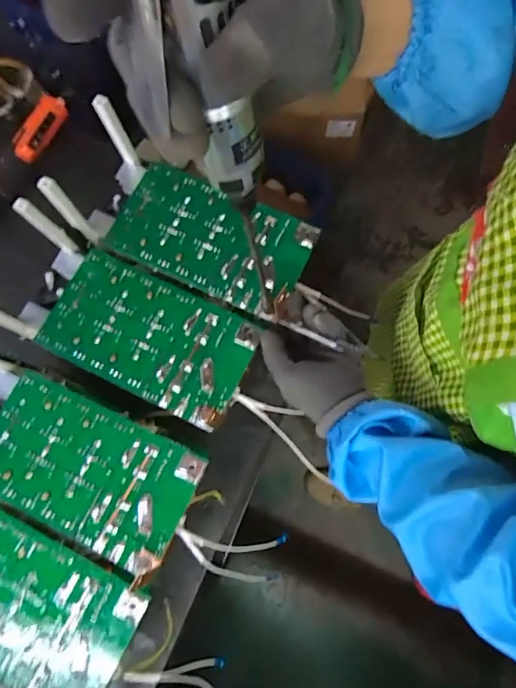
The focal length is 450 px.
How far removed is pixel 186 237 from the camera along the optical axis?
52.5 cm

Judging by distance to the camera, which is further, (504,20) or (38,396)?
(38,396)

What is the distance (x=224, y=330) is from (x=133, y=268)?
0.431 feet

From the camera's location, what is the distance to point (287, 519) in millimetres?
1296

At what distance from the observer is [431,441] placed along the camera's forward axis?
0.370m

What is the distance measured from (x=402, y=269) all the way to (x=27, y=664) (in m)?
1.312

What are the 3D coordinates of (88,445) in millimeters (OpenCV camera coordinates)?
(-176, 106, 472)

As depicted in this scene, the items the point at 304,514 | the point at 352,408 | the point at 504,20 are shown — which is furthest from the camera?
the point at 304,514

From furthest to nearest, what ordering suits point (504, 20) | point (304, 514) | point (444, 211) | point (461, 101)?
1. point (444, 211)
2. point (304, 514)
3. point (461, 101)
4. point (504, 20)

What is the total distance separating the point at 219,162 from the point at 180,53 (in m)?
0.062

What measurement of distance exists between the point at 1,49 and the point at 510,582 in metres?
1.942

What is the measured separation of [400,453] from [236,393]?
19.4 centimetres

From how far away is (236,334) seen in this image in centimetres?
49.3

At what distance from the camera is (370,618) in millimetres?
1206

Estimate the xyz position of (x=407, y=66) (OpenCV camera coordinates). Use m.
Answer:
(0.092, -0.170, 0.272)

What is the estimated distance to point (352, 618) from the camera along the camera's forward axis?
120.9 centimetres

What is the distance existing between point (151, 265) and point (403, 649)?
1.216 metres

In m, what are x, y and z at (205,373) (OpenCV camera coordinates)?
(-0.055, 0.032, 0.477)

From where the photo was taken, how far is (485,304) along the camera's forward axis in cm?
24.2

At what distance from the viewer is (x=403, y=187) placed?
4.805ft

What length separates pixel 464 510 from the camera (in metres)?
0.321

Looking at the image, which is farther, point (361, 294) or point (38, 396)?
point (361, 294)

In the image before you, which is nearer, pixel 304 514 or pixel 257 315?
pixel 257 315
